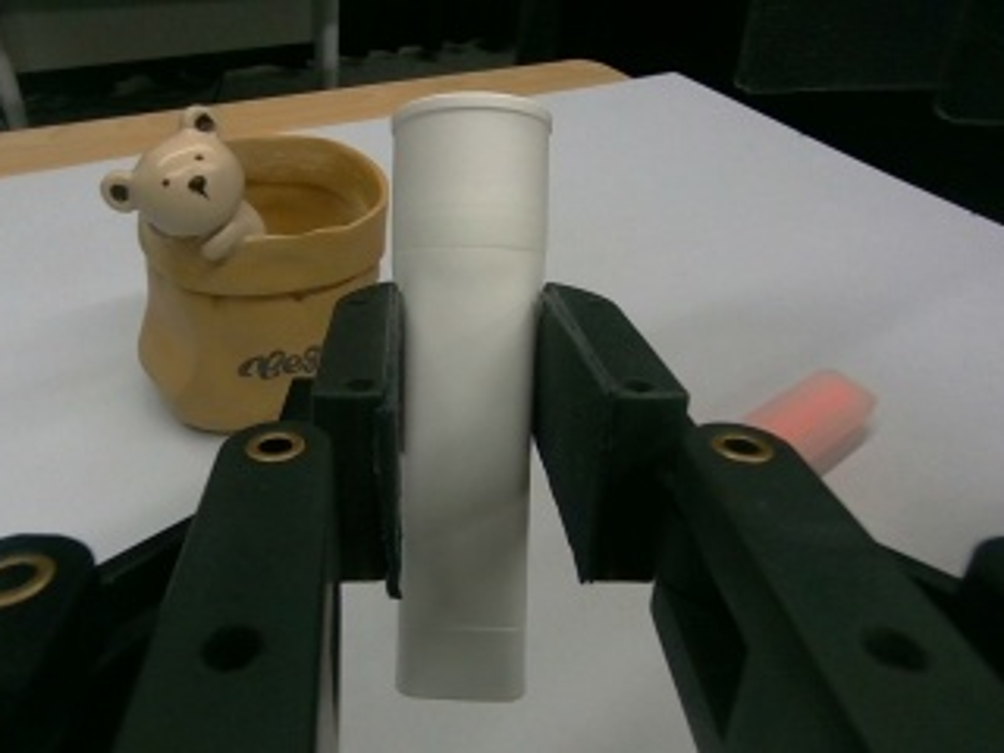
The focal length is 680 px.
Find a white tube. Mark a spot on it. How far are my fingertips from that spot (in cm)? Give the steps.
Where the fingertips would meet: pixel (485, 415), depth ≈ 11.2 cm
White tube: pixel (469, 390), depth ≈ 9.2 cm
Ahead = object depth - fingertip depth = 9.2 - 11.2 = -2.0 cm
Right of the fingertips ≈ -0.4 cm
Down from the fingertips ≈ -0.5 cm
Straight-line distance = √(ahead² + right² + down²) = √((-2.0)² + (-0.4)² + (-0.5)²) = 2.1 cm
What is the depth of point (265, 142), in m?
0.233
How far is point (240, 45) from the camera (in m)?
1.646
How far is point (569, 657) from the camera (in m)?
0.189
